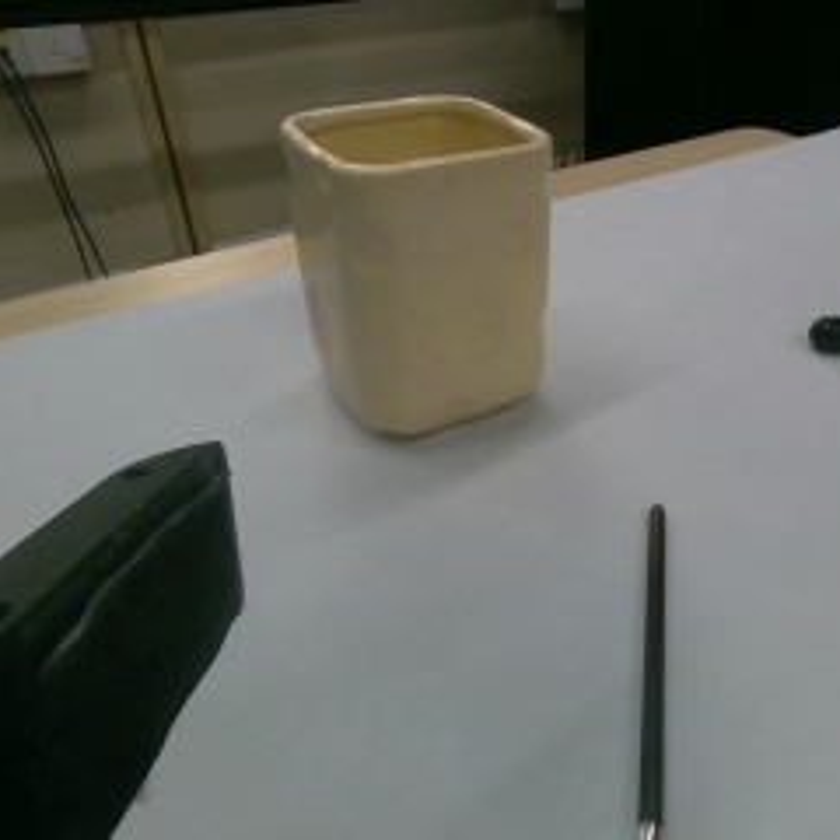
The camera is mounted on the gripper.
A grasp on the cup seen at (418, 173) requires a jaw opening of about 9.2 cm.
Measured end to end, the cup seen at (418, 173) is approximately 13.0 cm.
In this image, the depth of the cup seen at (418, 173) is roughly 23.7 cm.
